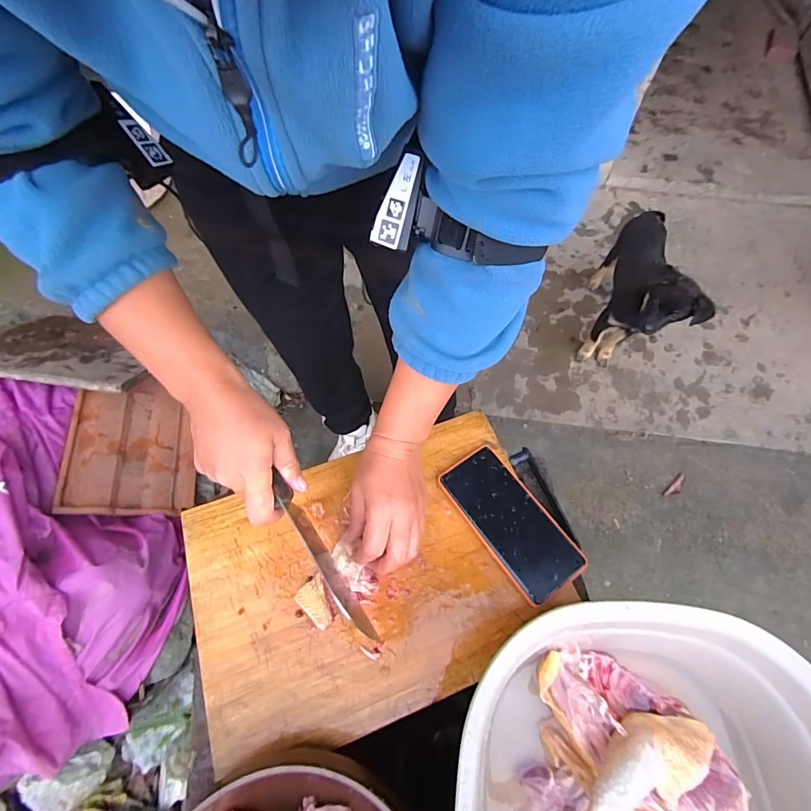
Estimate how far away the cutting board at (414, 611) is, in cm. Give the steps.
Edges: (206, 718), (575, 588)
Actual size across the line of sight ~ 39.8 cm
Size in the image = sqrt((575 - 206)**2 + (718 - 588)**2) = 391 px
Focal length ~ 420 px
Depth = focal length * actual size / size in the image = 420 * 39.8 / 391 = 42.8 cm
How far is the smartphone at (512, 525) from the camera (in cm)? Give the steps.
Edges: (460, 461), (563, 585)
Actual size across the line of sight ~ 17.2 cm
Size in the image = sqrt((563 - 460)**2 + (585 - 461)**2) = 161 px
Depth = focal length * actual size / size in the image = 420 * 17.2 / 161 = 44.9 cm
